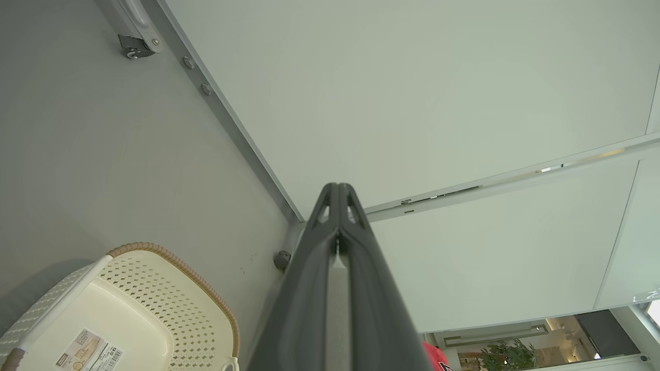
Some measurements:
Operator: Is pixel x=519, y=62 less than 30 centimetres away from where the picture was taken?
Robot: no
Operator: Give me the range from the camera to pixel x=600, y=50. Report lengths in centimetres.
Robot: 57.2
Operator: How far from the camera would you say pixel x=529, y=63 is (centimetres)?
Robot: 61.0
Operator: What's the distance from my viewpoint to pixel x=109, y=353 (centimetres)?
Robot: 38.3
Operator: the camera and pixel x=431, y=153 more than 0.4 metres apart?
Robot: yes
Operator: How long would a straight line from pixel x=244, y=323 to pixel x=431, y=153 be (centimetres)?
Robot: 72.4
